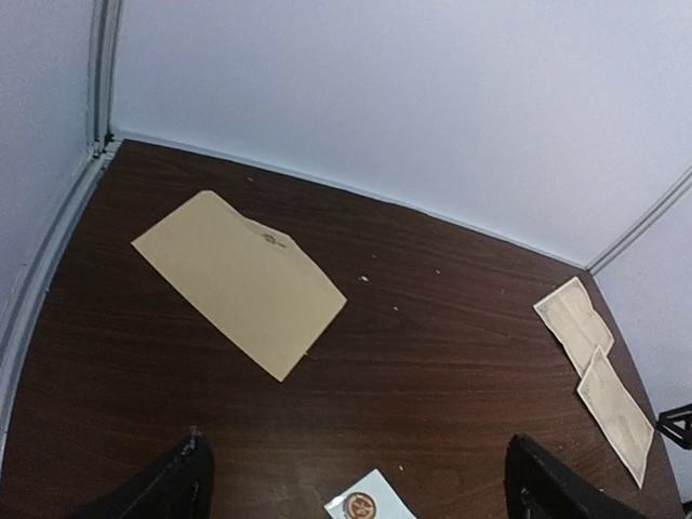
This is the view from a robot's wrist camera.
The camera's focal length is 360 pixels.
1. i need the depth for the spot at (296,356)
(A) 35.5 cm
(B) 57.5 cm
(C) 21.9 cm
(A)
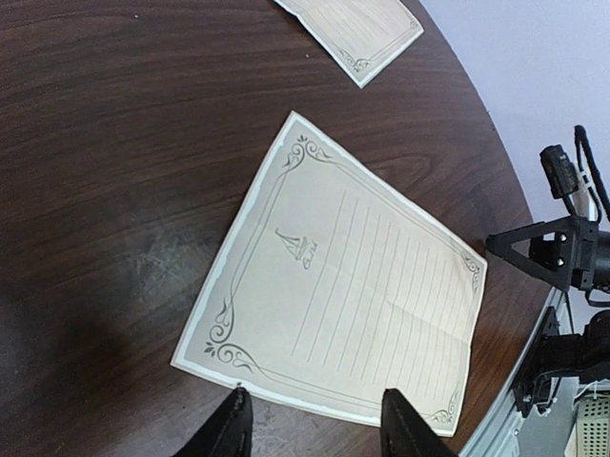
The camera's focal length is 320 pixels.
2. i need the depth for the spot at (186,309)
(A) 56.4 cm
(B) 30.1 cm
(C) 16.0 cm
(C)
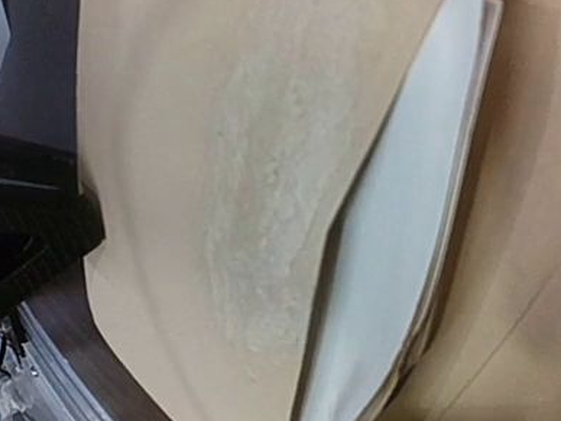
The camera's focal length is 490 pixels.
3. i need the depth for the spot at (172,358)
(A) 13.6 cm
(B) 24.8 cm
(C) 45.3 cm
(A)
